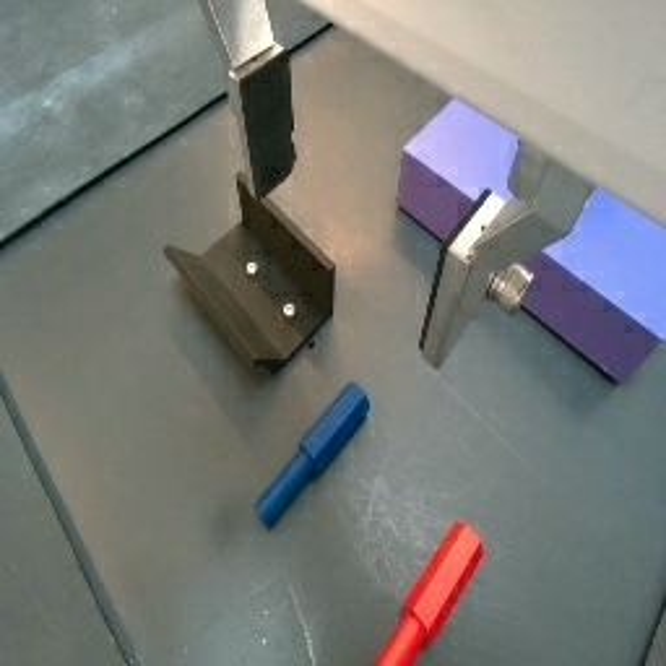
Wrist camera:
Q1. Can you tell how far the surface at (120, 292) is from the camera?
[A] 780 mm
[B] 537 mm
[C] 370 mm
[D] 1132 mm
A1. [C] 370 mm

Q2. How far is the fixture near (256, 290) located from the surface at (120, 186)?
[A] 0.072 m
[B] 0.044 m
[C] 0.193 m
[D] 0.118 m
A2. [C] 0.193 m

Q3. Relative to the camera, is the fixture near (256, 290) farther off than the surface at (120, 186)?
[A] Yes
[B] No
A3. [B] No

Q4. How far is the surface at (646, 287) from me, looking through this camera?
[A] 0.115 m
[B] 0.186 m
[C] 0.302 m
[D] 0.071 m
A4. [C] 0.302 m

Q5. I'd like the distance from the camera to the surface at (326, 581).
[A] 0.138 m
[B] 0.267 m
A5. [B] 0.267 m

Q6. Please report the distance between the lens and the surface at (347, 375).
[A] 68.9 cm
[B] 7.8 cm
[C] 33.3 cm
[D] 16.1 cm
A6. [C] 33.3 cm

